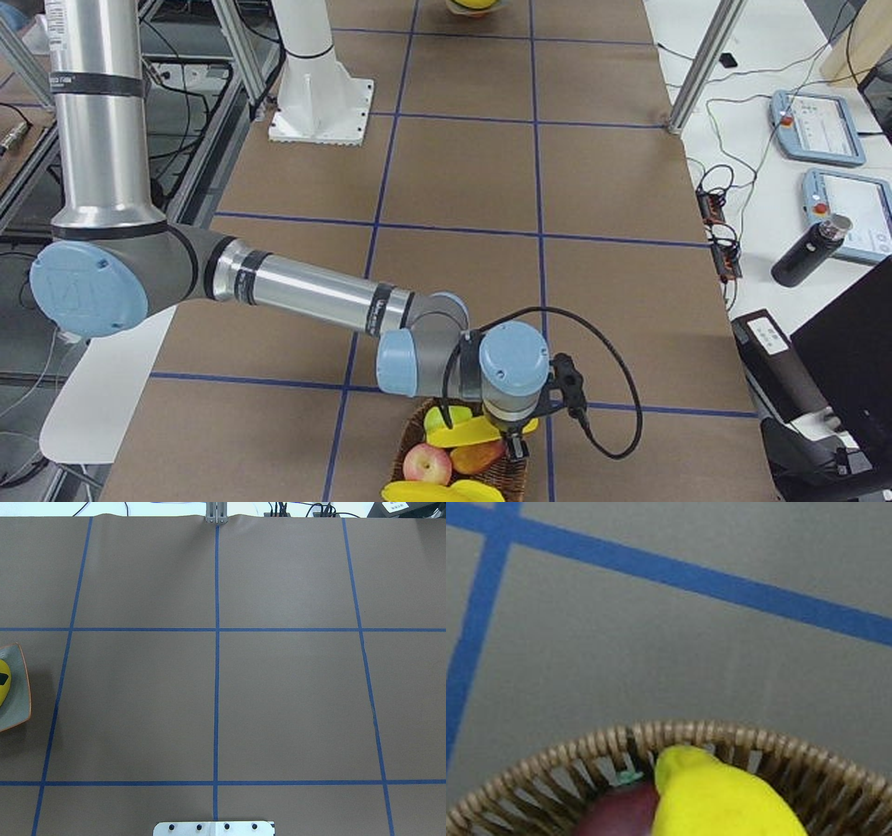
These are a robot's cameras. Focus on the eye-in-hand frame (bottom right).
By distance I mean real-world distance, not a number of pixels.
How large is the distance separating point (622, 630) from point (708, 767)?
4.84 inches

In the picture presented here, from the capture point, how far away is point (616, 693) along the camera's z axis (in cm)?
28.8

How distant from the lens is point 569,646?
0.948 ft

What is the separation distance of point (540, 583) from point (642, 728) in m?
0.080

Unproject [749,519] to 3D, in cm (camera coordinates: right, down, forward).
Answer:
(3.1, -5.7, 28.6)

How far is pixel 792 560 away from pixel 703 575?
0.034 meters

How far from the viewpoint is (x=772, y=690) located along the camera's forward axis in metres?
0.285

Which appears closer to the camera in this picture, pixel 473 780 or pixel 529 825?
pixel 529 825

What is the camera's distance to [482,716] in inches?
11.42

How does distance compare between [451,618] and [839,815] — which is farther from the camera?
[451,618]

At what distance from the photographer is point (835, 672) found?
284 mm

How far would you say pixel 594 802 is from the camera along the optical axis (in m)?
0.251

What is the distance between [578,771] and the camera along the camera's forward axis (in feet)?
0.853

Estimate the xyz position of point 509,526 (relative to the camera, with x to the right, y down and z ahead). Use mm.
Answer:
(-61, -55, 291)

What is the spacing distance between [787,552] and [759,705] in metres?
0.059

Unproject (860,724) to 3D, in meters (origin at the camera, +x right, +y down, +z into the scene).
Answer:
(0.072, 0.021, 0.284)

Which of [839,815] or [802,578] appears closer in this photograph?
[839,815]

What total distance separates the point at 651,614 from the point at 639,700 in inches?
1.29

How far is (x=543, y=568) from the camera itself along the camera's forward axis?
0.951 feet

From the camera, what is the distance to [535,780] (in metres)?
0.255

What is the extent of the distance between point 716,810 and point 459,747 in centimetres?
15.9
